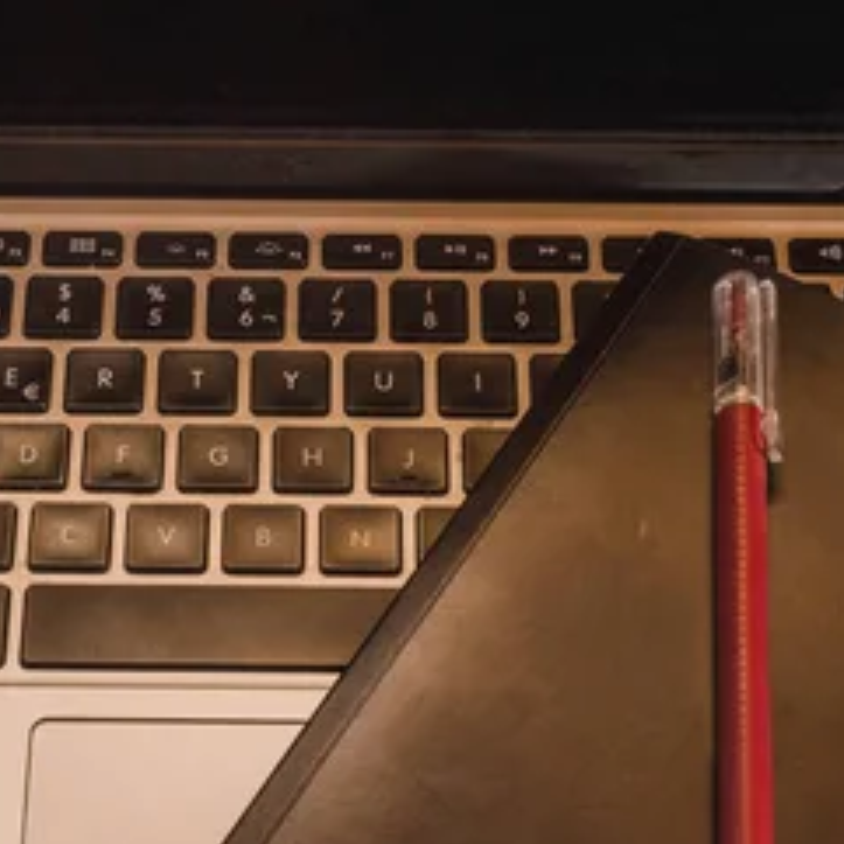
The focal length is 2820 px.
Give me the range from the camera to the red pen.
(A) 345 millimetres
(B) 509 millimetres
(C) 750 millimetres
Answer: (B)
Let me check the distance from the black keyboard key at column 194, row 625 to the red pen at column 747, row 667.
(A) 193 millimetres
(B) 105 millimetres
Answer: (B)
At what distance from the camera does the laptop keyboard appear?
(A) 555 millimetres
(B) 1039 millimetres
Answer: (A)
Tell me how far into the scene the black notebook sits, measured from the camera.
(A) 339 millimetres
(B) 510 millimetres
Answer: (B)
